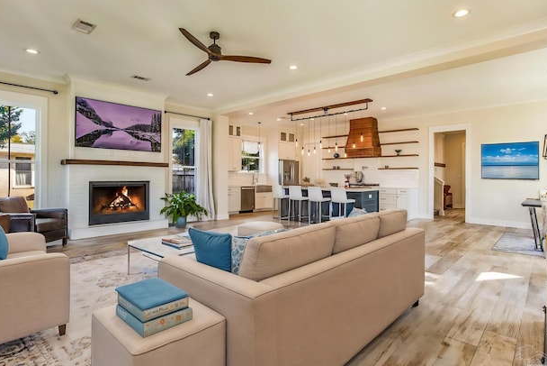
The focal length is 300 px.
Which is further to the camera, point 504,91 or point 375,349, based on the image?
point 504,91

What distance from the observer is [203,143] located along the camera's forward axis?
24.5 feet

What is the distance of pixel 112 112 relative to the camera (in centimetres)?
586

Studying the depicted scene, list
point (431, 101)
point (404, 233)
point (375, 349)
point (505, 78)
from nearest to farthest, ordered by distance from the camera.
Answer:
point (375, 349), point (404, 233), point (505, 78), point (431, 101)

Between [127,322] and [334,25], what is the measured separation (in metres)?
3.44

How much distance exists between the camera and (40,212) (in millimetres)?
4713

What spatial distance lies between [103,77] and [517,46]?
613 centimetres

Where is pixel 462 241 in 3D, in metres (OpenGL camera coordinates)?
(3.36, -1.03, -5.19)

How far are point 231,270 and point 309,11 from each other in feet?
9.16

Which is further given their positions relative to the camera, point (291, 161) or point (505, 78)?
point (291, 161)

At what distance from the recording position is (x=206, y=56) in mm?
4335

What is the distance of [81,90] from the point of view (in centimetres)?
544

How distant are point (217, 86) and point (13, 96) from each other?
3.39 meters

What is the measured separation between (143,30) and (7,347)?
3320 mm

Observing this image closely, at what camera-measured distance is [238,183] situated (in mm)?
9377

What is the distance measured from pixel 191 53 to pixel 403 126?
6.42m

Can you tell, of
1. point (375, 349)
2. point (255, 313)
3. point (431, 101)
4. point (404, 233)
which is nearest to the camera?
point (255, 313)

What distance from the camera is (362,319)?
1.82m

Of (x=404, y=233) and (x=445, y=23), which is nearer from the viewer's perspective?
(x=404, y=233)

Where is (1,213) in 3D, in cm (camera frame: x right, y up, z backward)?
(-378, -42, -417)

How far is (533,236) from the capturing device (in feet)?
18.0

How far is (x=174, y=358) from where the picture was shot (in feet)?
3.72

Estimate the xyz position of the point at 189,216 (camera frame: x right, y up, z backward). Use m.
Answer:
(-2.07, -0.83, -7.34)
